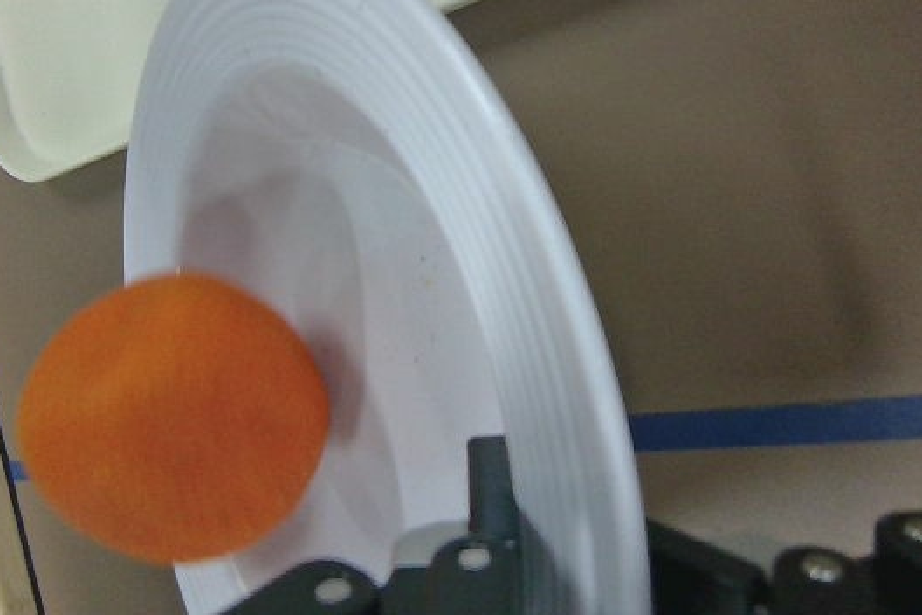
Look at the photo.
Measure the width of the orange at 177,404 from the image.
About 8.4 centimeters.
Depth reading at the orange at 177,404?
About 22.0 centimeters.
